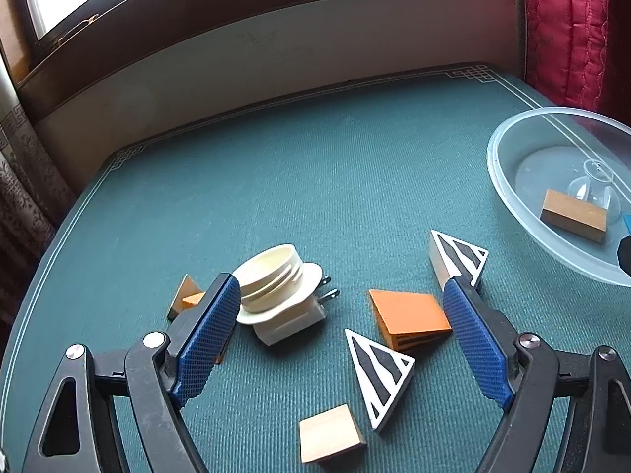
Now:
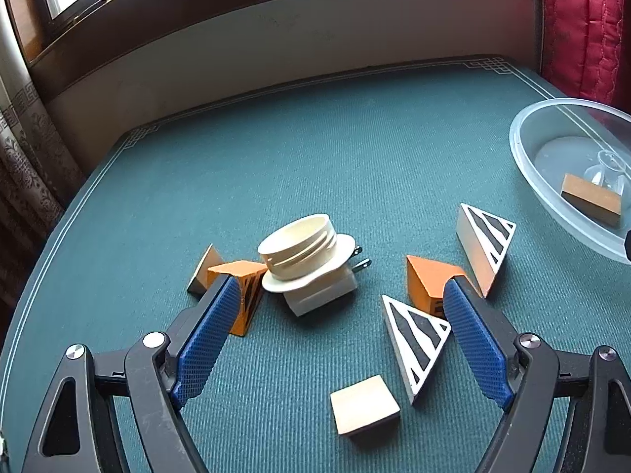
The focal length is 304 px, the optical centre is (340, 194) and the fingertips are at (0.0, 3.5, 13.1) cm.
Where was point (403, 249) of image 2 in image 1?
[374, 276]
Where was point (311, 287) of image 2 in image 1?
[278, 319]
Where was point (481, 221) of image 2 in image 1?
[451, 249]
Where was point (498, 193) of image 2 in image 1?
[475, 213]
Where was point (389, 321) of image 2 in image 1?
[351, 354]
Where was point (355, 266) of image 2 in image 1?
[322, 297]
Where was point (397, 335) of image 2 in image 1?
[358, 369]
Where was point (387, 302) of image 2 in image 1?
[349, 336]
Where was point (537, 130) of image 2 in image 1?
[519, 142]
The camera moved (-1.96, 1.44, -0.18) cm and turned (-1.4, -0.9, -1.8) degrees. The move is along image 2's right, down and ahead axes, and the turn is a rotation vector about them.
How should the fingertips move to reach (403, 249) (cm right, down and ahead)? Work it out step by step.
In image 1: (374, 276)
Lens distortion: small
Corrected for the turn = (374, 276) rotated by (1.4, 0.9, 1.8) degrees = (376, 269)
Parallax in x = 376 - 403 = -27 px
Pixels from centre = 376 - 340 = 36 px
Depth = (focal length × move right - pixels from centre × move ahead) / parallax = (304 × (-1.96) - 36 × (-0.18)) / (-27) = (-595.84 - (-6.48)) / (-27) = -589.36 / (-27) = 21.8 cm
Right of the camera ≈ 4.7 cm
Down from the camera ≈ 4.1 cm
From the fingertips = (right, down, depth) - fingertips = (4.7, 4.1, 21.8) - (0.0, 3.5, 13.1) = (4.7, 0.6, 8.7) cm
Between the fingers? no
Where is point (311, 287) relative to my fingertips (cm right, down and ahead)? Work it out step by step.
In image 1: (278, 319)
Lens distortion: too large to triangulate
Depth by eye ≈ 17.3 cm
Right of the camera = (x - centre x) × depth / focal length = (311 - 340) × 17.3 / 304 = -1.7 cm
Down from the camera = (y - centre y) × depth / focal length = (287 - 194) × 17.3 / 304 = 5.3 cm
From the fingertips = (right, down, depth) - fingertips = (-1.7, 5.3, 17.3) - (0.0, 3.5, 13.1) = (-1.7, 1.8, 4.2) cm
Between the fingers? no
